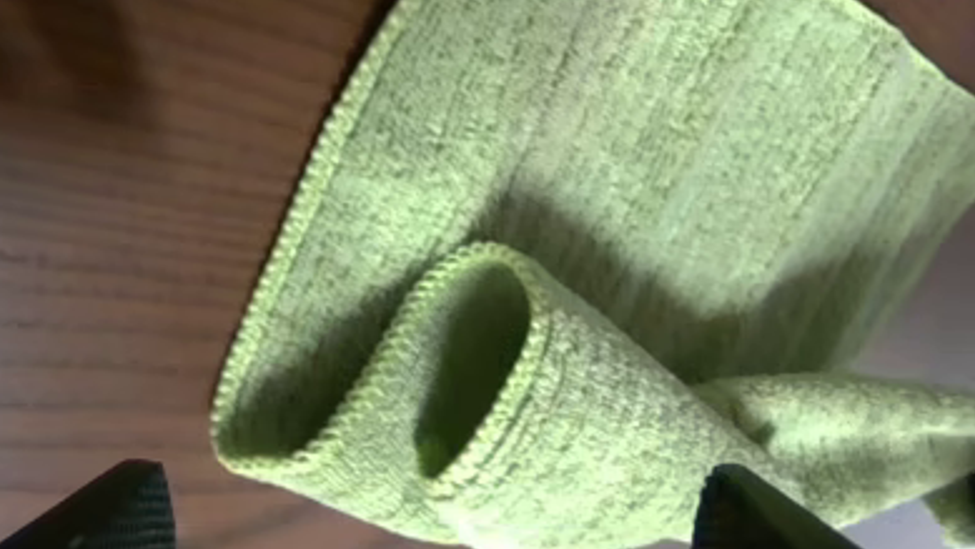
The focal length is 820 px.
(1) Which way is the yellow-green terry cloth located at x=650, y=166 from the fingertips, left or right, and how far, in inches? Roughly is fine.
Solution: 2 to the right
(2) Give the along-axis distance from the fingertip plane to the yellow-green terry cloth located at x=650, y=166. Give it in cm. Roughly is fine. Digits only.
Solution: 12
